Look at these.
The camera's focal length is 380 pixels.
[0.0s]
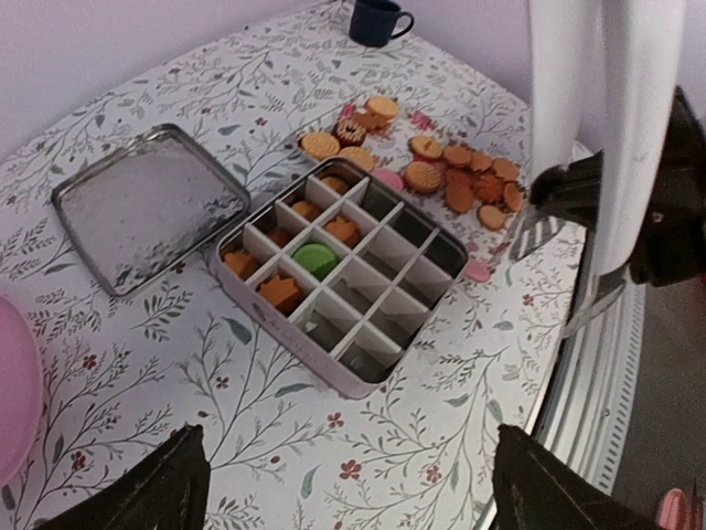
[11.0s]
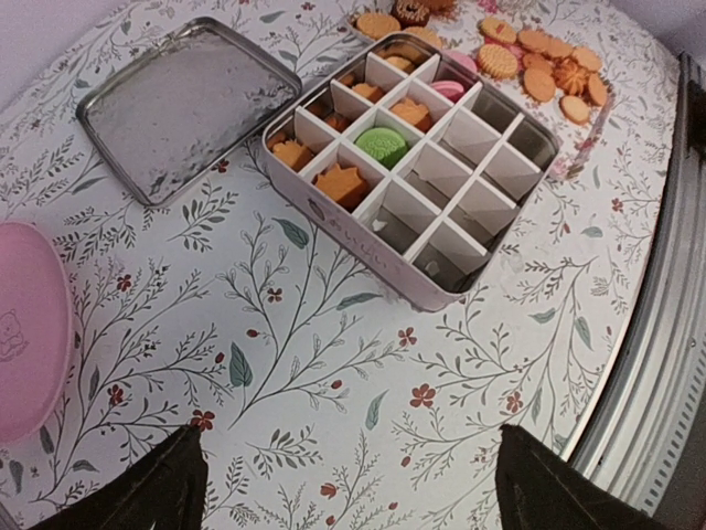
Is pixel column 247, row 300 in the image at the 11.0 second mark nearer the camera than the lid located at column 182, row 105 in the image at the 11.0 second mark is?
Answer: yes
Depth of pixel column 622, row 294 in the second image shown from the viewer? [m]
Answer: Close to 0.298 metres.
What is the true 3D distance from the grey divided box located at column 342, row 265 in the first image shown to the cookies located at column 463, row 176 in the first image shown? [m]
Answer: Estimated: 0.258 metres.
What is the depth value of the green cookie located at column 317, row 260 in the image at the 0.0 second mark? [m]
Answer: It's roughly 0.341 metres from the lens.
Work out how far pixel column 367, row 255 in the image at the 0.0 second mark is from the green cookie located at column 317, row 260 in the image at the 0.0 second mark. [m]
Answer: 0.069 metres
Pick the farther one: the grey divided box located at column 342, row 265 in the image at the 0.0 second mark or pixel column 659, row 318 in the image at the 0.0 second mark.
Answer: The more distant is pixel column 659, row 318 in the image at the 0.0 second mark.
